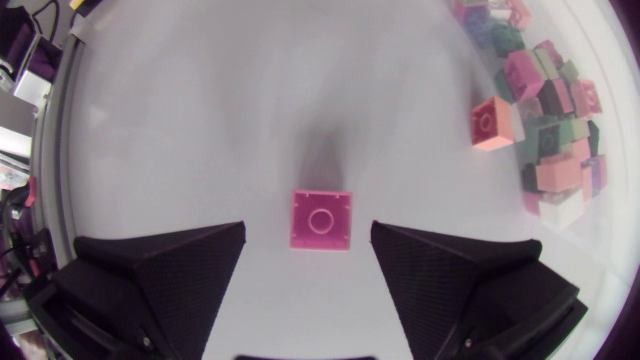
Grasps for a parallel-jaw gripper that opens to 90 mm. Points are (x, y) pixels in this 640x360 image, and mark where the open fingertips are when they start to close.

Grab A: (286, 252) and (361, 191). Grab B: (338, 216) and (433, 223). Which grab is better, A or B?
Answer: A

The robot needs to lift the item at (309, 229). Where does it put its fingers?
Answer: [[274, 216], [364, 219]]

